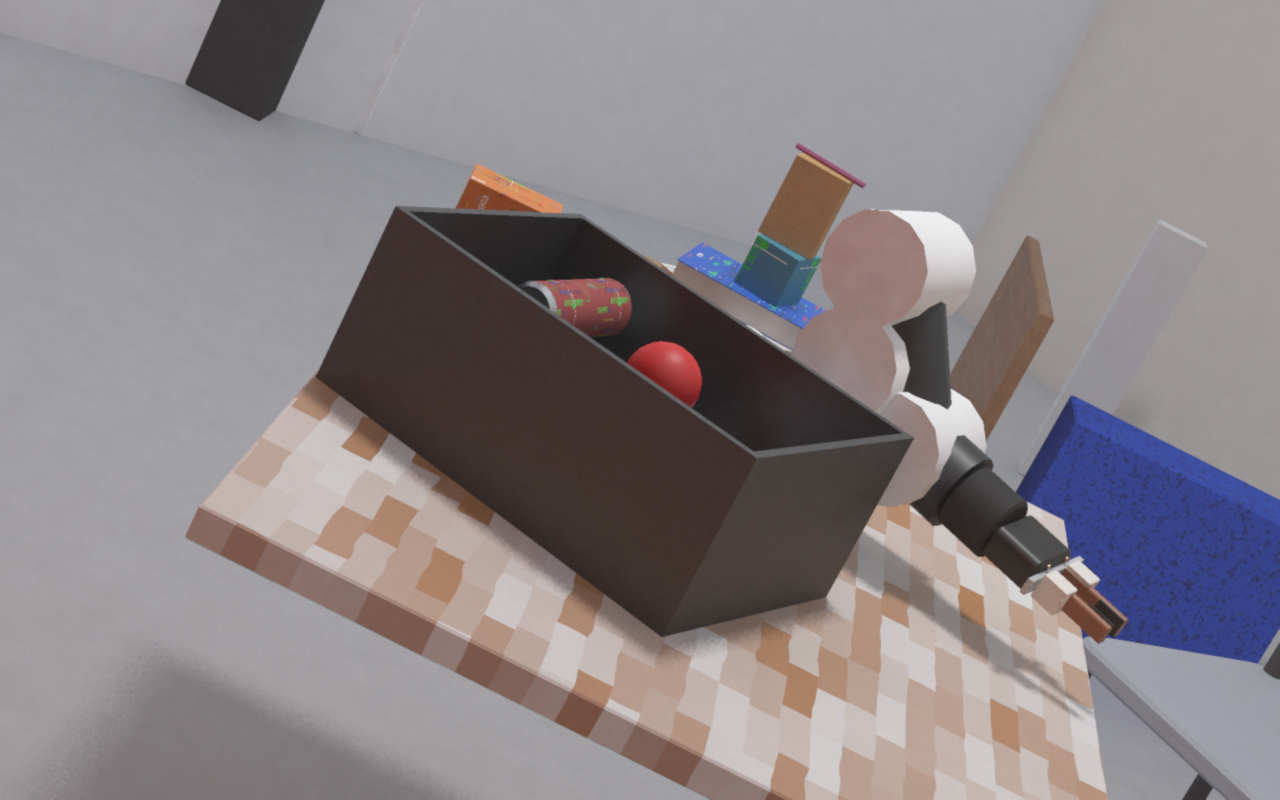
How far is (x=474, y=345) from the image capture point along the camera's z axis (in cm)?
211.6

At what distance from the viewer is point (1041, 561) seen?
2323 mm

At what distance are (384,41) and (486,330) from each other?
3583mm

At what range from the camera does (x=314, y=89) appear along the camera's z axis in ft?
18.250

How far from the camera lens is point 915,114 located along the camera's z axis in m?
6.502

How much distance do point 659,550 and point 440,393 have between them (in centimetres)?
24.4

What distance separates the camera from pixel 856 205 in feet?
21.527

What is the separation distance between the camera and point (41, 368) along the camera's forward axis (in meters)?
3.724

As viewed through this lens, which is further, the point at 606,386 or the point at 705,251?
the point at 705,251

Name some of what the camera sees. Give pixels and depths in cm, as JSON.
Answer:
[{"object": "can", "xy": [585, 303], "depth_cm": 227.2}]

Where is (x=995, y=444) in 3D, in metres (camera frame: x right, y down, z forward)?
(0.812, 0.102, 5.808)

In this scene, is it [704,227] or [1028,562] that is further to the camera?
[704,227]

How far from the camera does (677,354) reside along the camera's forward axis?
7.213 feet

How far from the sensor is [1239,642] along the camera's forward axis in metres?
4.729

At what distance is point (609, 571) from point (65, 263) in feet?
7.567

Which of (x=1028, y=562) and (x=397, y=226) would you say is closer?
(x=397, y=226)

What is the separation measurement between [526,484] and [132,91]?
329.6 cm

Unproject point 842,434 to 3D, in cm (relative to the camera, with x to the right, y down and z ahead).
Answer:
(18.1, 3.1, 227.1)
